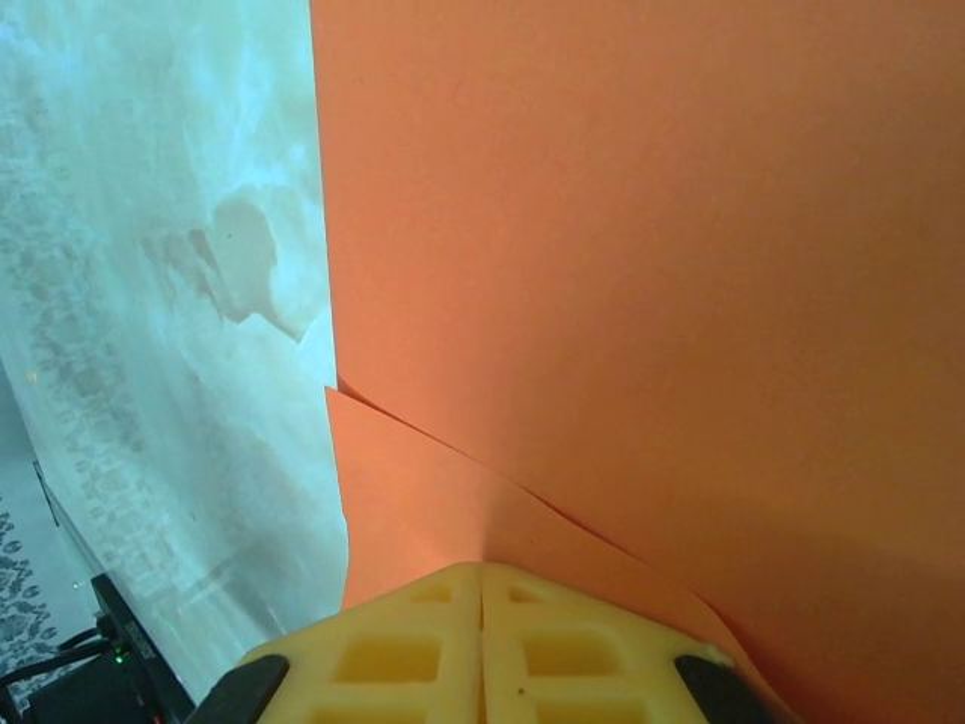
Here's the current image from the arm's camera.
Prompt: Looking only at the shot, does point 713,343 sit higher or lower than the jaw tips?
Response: higher

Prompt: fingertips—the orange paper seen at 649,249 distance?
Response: 6.1 cm

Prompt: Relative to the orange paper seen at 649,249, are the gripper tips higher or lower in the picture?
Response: lower

